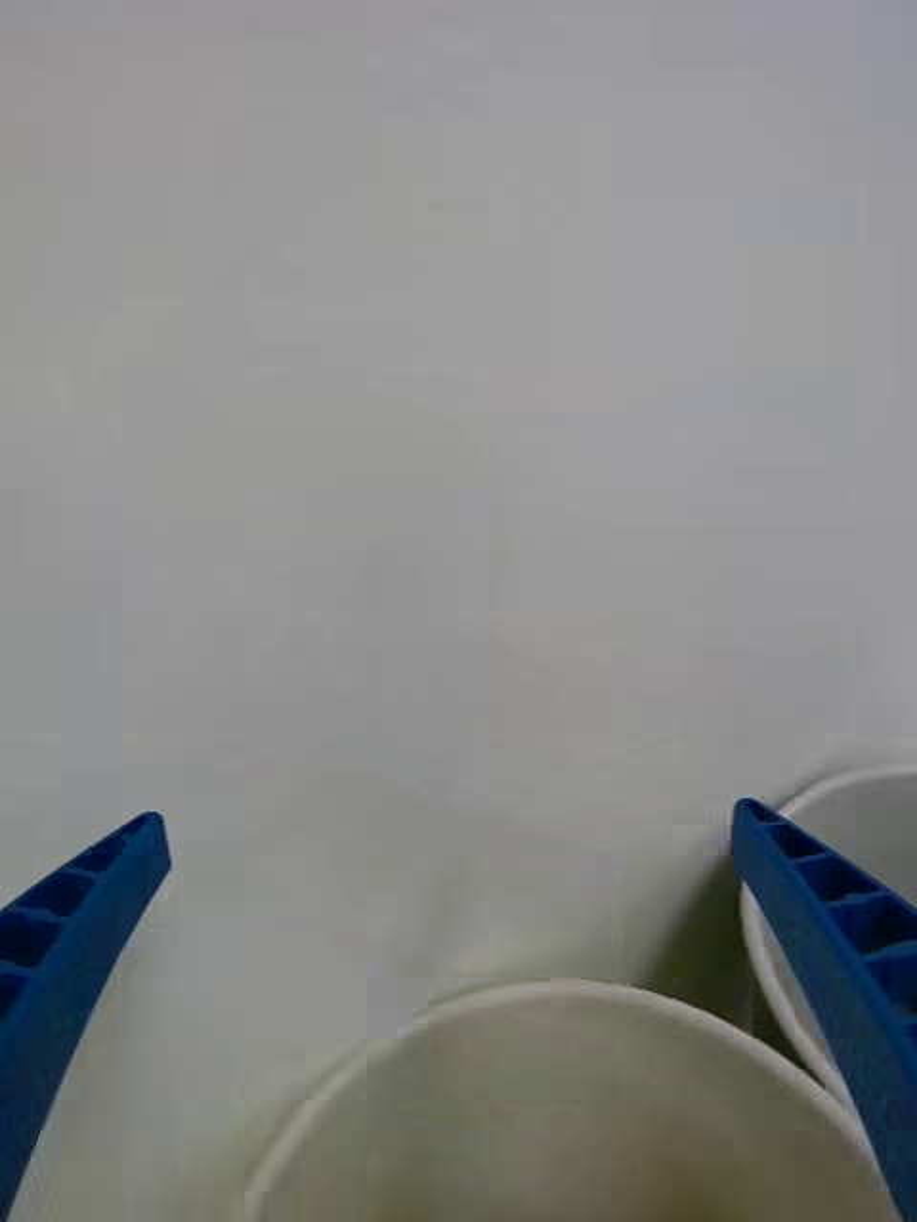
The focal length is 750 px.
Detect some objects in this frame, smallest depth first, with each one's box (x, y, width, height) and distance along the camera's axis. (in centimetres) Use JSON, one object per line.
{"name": "white cup", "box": [245, 981, 651, 241], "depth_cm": 27.5}
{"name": "white cup", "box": [741, 764, 176, 349], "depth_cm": 35.6}

